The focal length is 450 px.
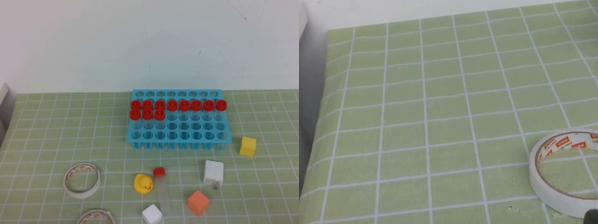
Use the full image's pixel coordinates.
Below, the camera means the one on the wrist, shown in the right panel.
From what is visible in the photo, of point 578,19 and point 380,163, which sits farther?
point 578,19

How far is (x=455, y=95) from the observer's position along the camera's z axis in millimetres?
540

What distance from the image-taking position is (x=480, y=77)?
1.856ft

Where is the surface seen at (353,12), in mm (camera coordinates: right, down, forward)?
(-145, -151, 693)

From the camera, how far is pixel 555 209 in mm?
388

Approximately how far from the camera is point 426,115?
1.682 feet

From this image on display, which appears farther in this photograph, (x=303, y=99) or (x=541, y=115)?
(x=303, y=99)

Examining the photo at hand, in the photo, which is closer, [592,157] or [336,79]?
[592,157]

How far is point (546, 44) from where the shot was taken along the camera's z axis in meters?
0.616

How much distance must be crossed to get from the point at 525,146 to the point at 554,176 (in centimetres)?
5.0

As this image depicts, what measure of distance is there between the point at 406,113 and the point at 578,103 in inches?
7.72

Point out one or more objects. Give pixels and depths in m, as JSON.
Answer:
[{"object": "tape roll", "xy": [583, 171], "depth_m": 0.422}]

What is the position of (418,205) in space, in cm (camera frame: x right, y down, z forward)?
(-2.7, 8.5, 40.5)

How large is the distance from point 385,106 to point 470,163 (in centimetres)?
14.4

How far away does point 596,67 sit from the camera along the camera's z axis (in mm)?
561

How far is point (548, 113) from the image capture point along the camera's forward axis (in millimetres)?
497

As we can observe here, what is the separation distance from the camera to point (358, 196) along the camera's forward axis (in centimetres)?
42.1

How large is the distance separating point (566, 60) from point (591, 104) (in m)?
0.094
